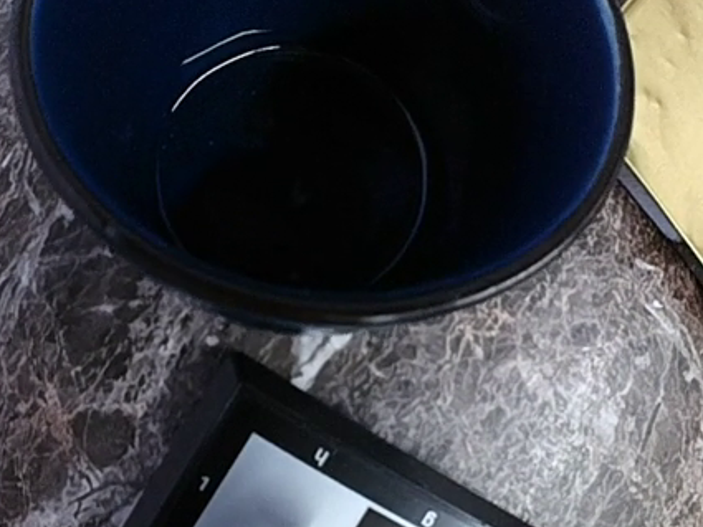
closest to lens, the board at (268, 493) or pixel (679, 104): The board at (268, 493)
pixel (33, 408)/pixel (624, 283) farther from lens: Pixel (624, 283)
pixel (19, 311) distance from the board at (268, 493): 8cm
depth to pixel (171, 9): 11cm
depth of pixel (460, 116): 13cm
depth order pixel (19, 311) vs pixel (682, 228) - farther: Pixel (682, 228)
